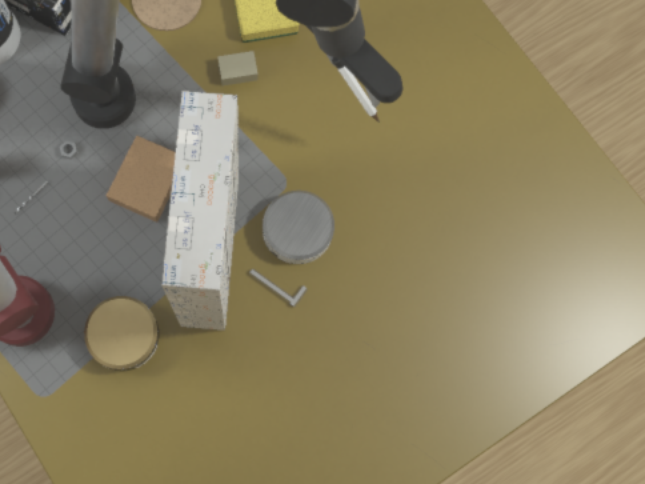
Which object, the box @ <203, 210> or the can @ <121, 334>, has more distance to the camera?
can

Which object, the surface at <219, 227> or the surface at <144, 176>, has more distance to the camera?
surface at <144, 176>

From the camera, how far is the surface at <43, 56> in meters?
1.208

